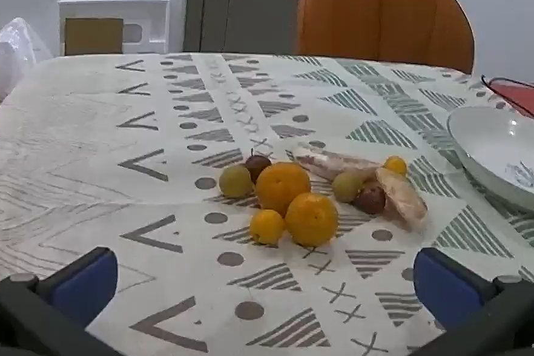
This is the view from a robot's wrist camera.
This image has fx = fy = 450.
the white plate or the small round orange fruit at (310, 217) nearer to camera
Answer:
the small round orange fruit
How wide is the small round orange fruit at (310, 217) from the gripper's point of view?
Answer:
roughly 1.4 in
